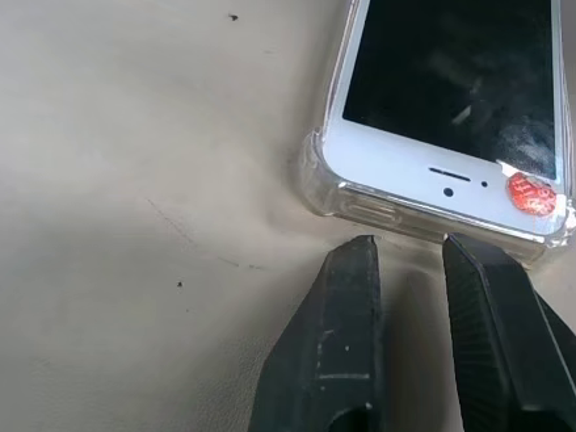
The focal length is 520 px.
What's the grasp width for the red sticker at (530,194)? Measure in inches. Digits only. 0.4
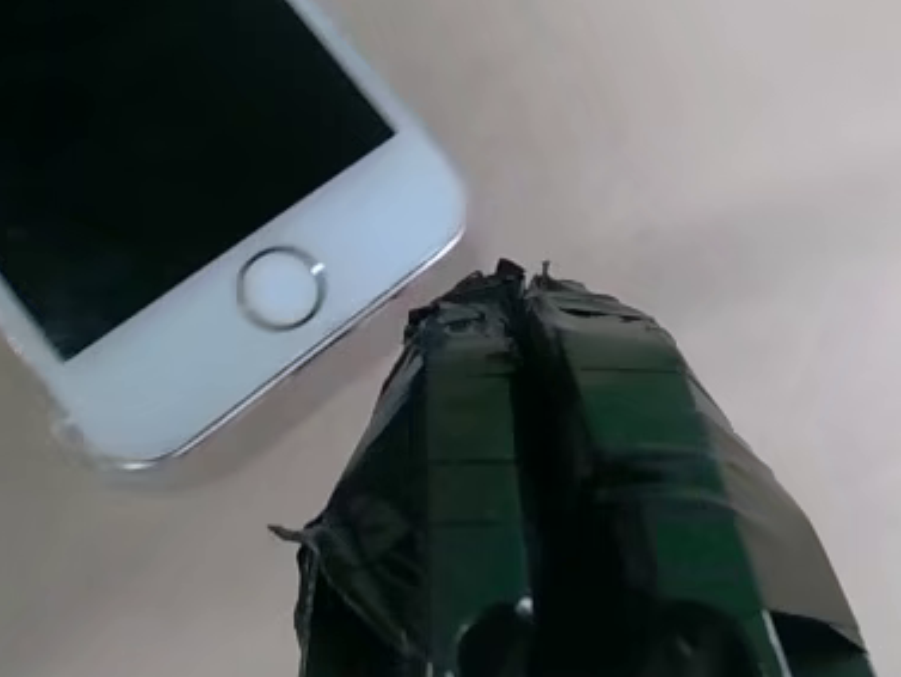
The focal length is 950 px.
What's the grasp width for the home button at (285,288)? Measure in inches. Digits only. 0.4
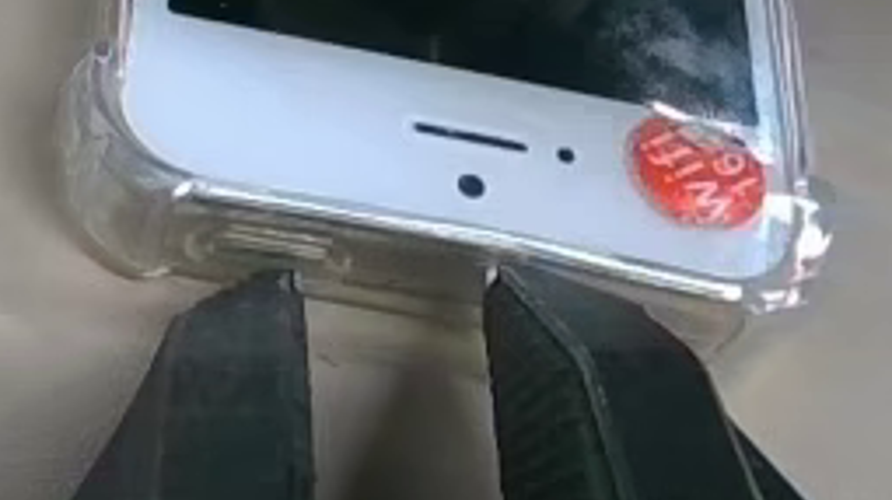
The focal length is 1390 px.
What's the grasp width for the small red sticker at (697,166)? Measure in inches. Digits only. 0.4
